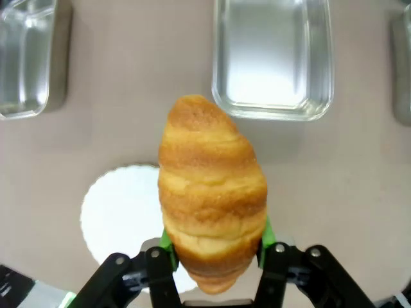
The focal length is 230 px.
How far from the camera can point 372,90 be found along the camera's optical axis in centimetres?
25.9

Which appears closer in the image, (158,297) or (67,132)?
(158,297)

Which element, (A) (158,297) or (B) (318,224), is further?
(B) (318,224)

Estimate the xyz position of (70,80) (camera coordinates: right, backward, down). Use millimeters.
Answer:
(-196, -282, -114)

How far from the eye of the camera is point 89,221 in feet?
1.048

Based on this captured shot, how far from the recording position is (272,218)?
311 millimetres

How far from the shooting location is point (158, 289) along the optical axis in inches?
3.04

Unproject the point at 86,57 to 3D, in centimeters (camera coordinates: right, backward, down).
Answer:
(-16.7, -27.3, -14.3)

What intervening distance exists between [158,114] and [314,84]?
0.197m

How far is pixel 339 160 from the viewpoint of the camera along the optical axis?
28.6 cm

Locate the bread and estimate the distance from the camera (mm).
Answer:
(212, 186), 99 mm

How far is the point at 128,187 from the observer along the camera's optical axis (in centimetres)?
30.1

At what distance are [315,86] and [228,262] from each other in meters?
0.230

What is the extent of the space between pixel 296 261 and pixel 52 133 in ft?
1.179

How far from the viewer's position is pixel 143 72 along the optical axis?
10.85 inches

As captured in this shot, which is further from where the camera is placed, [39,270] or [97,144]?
[39,270]

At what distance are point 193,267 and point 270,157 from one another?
212mm

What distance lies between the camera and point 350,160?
285 mm
